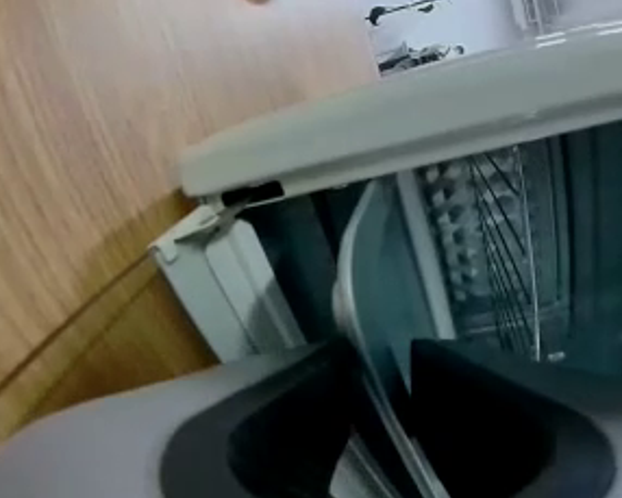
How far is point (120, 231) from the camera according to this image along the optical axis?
0.120 meters

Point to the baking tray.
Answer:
[357,288]

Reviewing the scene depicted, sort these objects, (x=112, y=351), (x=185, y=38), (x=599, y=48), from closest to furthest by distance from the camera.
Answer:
(x=599, y=48), (x=112, y=351), (x=185, y=38)

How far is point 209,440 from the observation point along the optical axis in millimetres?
60

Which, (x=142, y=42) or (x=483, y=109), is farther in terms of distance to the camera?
(x=142, y=42)

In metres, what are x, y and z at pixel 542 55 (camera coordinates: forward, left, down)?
(0.063, -0.061, -0.051)

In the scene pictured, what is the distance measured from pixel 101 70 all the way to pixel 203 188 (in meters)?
0.066

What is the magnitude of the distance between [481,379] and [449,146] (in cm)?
6.5

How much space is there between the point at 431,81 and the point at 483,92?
15 mm

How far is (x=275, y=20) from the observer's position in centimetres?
25.4

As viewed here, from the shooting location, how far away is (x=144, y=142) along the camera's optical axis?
13.3 cm

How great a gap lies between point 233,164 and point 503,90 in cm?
8.9

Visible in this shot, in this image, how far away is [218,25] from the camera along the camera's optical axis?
0.595 ft

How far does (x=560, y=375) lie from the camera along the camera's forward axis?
6.1cm

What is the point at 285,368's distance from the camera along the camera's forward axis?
0.086 metres

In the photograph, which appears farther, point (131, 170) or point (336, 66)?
point (336, 66)

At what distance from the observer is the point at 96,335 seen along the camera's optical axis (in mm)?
107

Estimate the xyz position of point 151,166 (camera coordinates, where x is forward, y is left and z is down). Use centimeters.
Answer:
(13.5, 7.0, -3.3)
